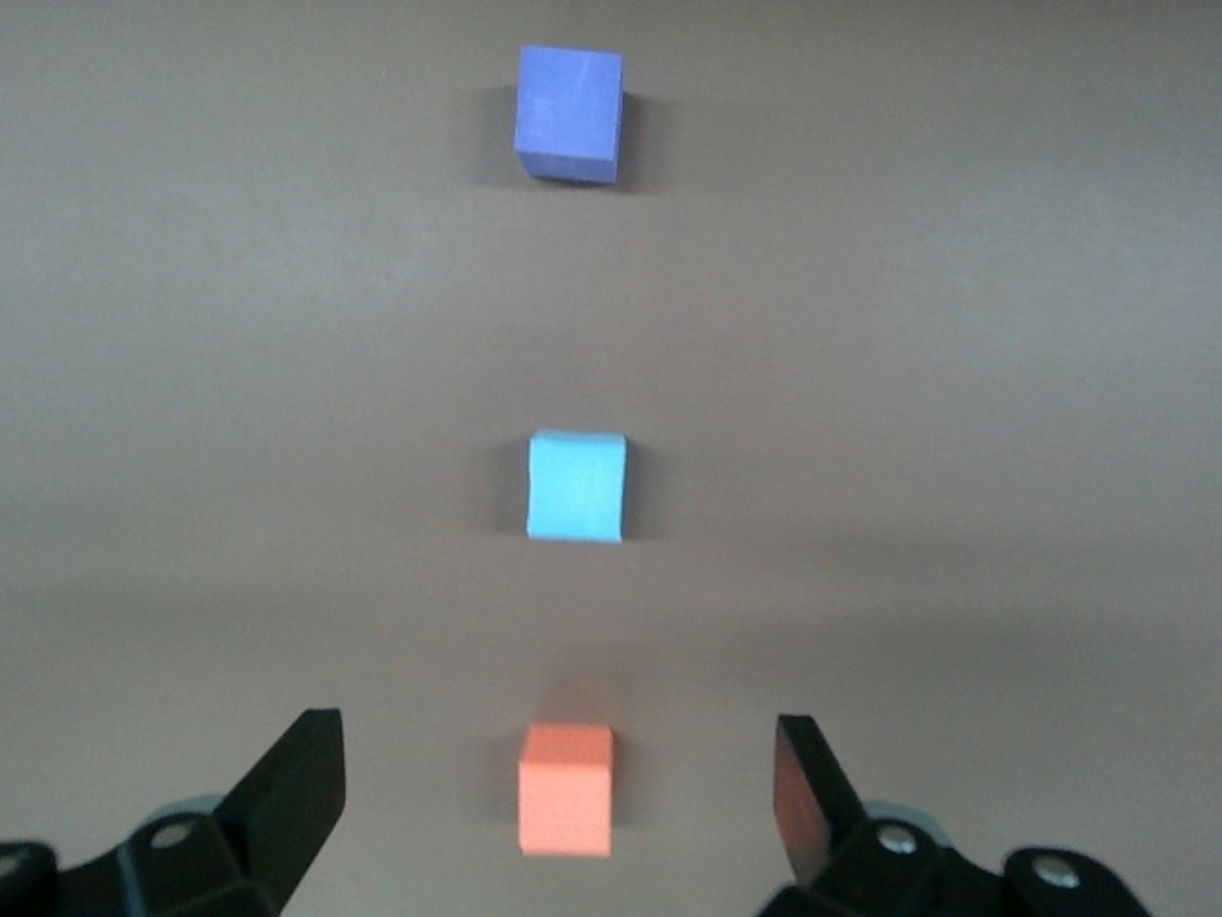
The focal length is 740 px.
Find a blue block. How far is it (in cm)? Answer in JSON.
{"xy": [569, 90], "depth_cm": 43.4}
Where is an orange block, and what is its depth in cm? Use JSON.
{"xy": [566, 759], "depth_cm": 50.8}
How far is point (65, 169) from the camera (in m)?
0.50
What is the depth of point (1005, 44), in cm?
47.7
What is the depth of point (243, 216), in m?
0.50
